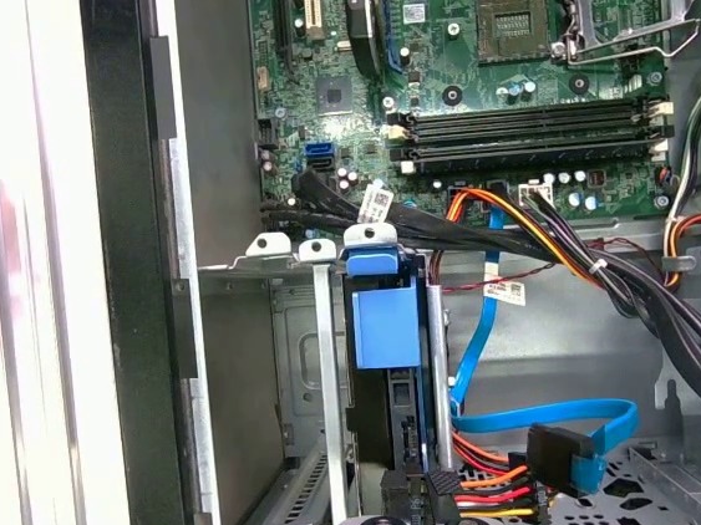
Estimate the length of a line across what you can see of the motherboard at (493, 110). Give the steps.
True span ≈ 24.1 cm
Opposite edges: (257, 110), (671, 110)
Span in pixels = 671 − 257 = 414 px
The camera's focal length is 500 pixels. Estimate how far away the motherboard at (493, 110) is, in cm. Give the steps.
Distance from the camera = focal length × true span / span in pixels = 500 × 24.1 / 414 = 29.1 cm
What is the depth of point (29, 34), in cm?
33.4
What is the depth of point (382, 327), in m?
0.17
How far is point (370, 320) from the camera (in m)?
0.16
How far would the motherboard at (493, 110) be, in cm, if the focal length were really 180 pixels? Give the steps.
Distance from the camera = focal length × true span / span in pixels = 180 × 24.1 / 414 = 10.5 cm
